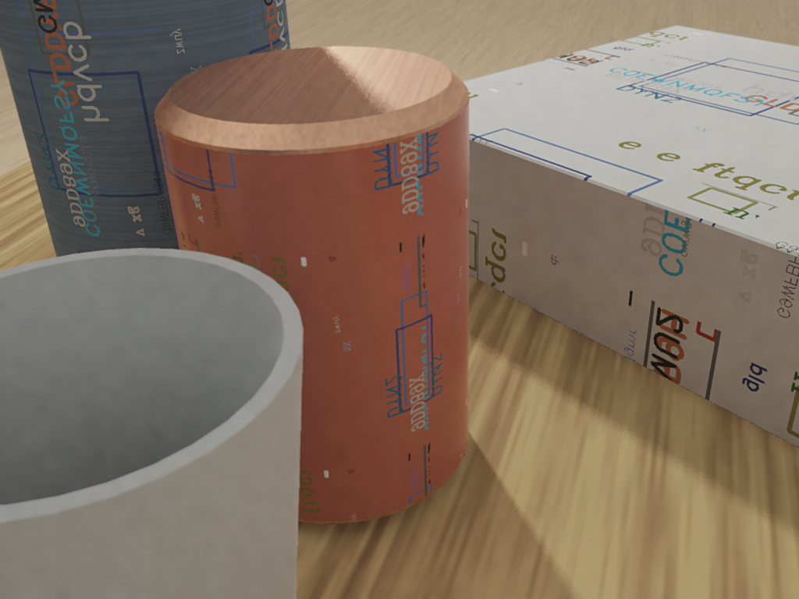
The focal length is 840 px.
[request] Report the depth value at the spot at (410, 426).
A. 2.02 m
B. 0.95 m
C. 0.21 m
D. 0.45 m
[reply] C. 0.21 m
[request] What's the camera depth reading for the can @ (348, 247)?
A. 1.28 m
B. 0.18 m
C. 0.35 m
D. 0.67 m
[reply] B. 0.18 m
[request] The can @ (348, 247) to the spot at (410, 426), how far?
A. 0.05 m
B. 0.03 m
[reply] A. 0.05 m
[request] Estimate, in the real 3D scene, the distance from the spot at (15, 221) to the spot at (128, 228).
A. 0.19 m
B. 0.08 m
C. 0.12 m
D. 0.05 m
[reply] A. 0.19 m
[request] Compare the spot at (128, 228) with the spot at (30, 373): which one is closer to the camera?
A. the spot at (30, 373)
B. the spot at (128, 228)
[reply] A. the spot at (30, 373)
